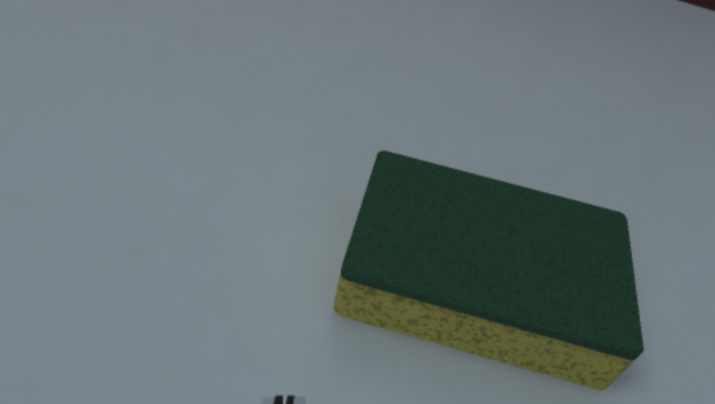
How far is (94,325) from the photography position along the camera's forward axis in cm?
21.0

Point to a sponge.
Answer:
(492, 271)

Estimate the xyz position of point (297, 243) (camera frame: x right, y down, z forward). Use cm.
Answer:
(-2.6, 1.8, 25.1)

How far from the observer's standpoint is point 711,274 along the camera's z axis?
0.274 m

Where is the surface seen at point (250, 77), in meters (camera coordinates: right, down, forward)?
(-0.060, -0.070, 0.328)

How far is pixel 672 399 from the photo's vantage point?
0.226 metres

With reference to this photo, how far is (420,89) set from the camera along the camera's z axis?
0.343m

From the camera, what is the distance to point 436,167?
0.827 ft

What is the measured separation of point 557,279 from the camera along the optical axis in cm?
21.8

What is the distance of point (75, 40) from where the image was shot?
1.074ft

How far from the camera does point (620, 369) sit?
210mm
